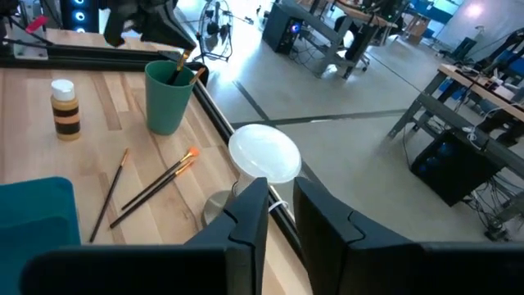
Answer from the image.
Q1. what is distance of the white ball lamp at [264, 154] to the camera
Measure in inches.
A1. about 12.5 inches

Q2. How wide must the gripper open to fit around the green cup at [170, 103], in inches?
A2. about 3.0 inches

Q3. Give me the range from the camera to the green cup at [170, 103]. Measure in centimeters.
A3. about 46.7 centimeters

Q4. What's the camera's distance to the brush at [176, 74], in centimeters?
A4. about 49.3 centimeters

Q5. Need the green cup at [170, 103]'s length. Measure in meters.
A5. about 0.138 meters

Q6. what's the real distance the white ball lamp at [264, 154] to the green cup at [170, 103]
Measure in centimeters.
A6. about 23.6 centimeters

